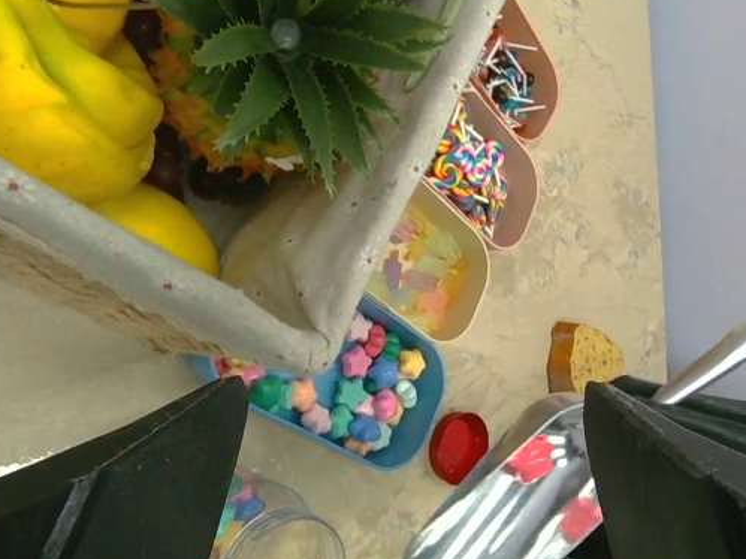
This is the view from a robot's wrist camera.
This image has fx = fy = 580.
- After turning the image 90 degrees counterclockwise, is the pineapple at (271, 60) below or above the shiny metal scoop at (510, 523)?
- below
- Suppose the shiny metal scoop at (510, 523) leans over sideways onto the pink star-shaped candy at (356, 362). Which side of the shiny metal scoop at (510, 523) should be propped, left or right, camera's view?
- left
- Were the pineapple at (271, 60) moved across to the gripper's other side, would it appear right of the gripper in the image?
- yes
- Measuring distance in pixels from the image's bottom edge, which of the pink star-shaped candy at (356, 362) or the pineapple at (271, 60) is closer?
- the pink star-shaped candy
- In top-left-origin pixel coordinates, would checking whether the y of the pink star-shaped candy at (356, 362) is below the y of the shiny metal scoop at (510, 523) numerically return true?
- yes
